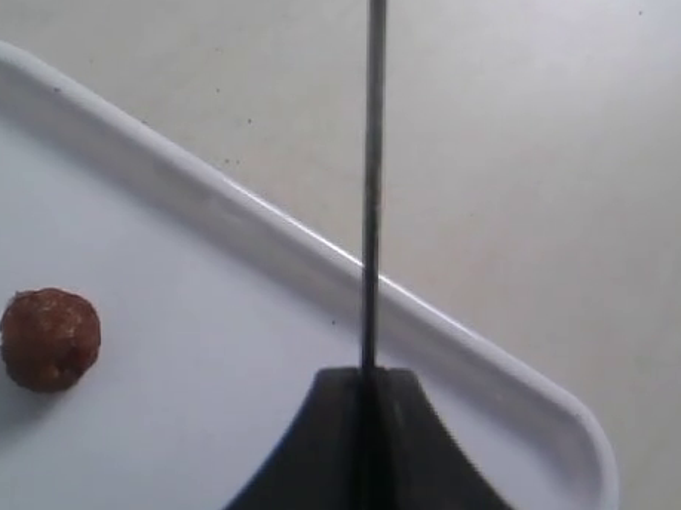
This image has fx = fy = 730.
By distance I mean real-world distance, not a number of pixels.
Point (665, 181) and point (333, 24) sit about 15.2 centimeters from each other.
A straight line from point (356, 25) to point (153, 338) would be 13.8 centimeters long.
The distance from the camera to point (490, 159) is 27.6 centimeters.
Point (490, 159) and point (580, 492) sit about 12.2 centimeters from each other.
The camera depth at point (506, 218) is 27.1 centimeters.
